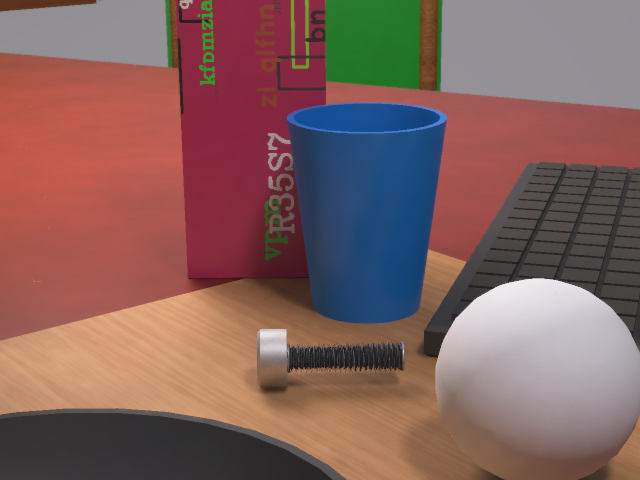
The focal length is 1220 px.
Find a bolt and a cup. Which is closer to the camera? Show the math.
Bolt: at (323, 358), depth ≈ 46.9 cm
Cup: at (366, 204), depth ≈ 51.8 cm
Comparison: 46.9 < 51.8
Answer: bolt
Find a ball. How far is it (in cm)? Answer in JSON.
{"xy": [539, 381], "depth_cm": 36.3}
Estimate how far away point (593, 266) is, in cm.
56.1
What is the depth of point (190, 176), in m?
0.59
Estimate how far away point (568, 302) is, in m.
0.38
